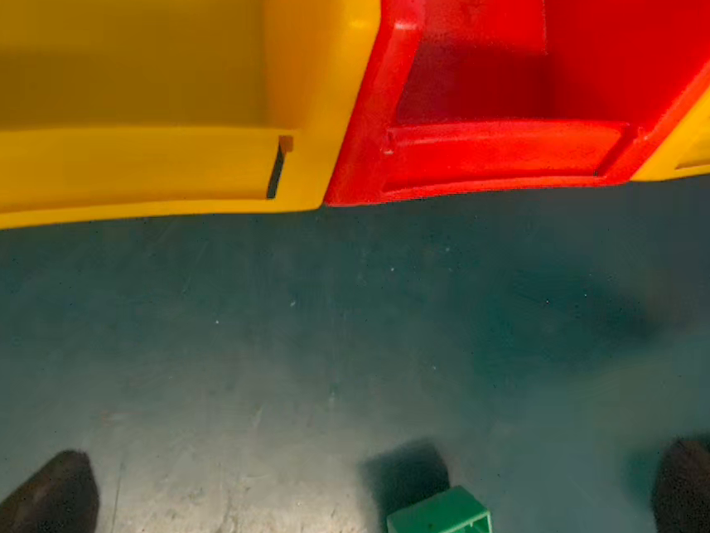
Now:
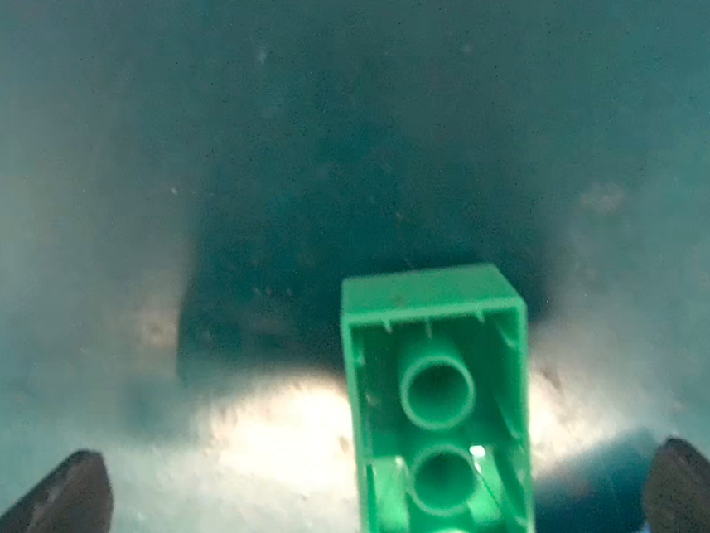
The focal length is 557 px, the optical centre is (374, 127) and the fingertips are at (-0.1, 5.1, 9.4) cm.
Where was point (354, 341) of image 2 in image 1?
out of view
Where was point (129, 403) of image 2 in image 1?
out of view
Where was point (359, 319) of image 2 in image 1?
out of view
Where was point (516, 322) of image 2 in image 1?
[487, 523]
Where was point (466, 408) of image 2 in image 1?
out of view
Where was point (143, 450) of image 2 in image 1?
out of view
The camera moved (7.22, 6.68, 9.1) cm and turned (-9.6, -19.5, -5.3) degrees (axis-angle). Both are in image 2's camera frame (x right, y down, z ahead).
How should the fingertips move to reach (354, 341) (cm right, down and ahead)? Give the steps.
Match in image 1: out of view, so can't triangulate
Depth ≈ 10.1 cm
Right of the camera ≈ -0.4 cm
Down from the camera ≈ 3.6 cm
From the fingertips = (right, down, depth) - fingertips = (-0.4, 3.6, 10.1) - (-0.1, 5.1, 9.4) = (-0.3, -1.5, 0.7) cm
If I closed now, would that point be between the fingertips? maybe
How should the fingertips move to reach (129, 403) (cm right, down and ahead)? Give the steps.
Match in image 1: out of view, so can't triangulate
Depth ≈ 12.0 cm
Right of the camera ≈ -5.3 cm
Down from the camera ≈ 5.5 cm
From the fingertips = (right, down, depth) - fingertips = (-5.3, 5.5, 12.0) - (-0.1, 5.1, 9.4) = (-5.2, 0.4, 2.6) cm
If I closed now, would that point be between the fingertips? no
